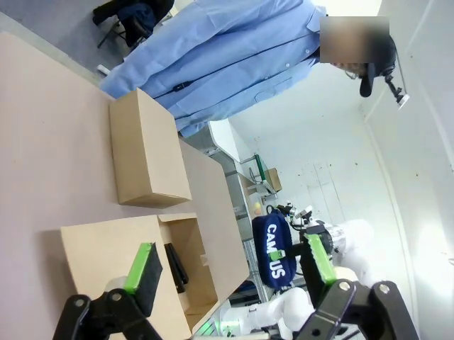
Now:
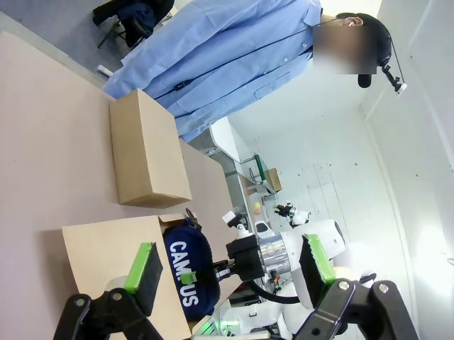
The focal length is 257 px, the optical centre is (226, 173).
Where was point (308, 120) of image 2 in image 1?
[309, 119]
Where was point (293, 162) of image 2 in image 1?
[293, 162]
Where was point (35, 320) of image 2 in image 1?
[34, 320]
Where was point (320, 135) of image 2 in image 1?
[321, 135]
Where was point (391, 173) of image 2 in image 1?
[392, 172]
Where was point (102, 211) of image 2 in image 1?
[101, 211]
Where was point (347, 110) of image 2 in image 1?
[347, 110]
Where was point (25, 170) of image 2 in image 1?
[25, 170]
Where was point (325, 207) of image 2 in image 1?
[325, 206]
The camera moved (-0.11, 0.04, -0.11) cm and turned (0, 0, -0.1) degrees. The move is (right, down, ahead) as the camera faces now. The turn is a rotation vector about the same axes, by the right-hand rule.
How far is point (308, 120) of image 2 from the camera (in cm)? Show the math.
Same point in image 1: (309, 119)
Lens distortion: small
Corrected for the turn = (309, 119) rotated by (0, 0, 0.1) degrees = (309, 119)
Parallax in x = 309 - 308 = 1 px, too small to triangulate
Depth by eye ~ 355.5 cm
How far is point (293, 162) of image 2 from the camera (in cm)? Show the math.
Same point in image 1: (293, 162)
Lens distortion: small
Corrected for the turn = (293, 162) rotated by (0, 0, 0.1) degrees = (293, 162)
Parallax in x = 293 - 293 = 0 px, too small to triangulate
Depth by eye ~ 361.2 cm
